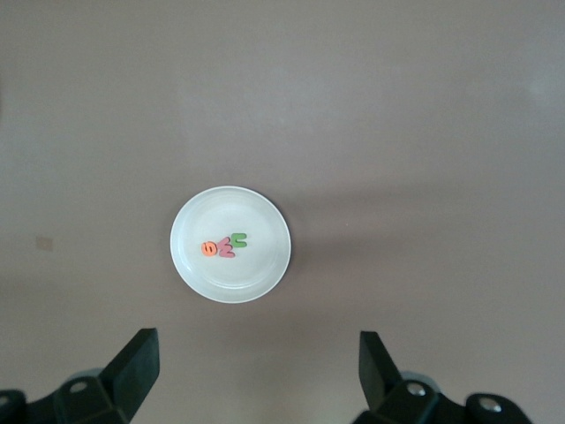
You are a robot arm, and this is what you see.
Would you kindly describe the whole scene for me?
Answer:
A round white plate sits on a plain, greyish-beige surface, holding a few small colourful pieces in orange, pink and green. Two black gripper fingers reach in from the bottom corners, and soft shadows fall across the surface.
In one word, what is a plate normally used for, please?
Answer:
Serving
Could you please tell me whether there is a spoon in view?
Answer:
No, there isn't.
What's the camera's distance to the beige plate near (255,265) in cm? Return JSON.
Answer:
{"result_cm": 58.3}
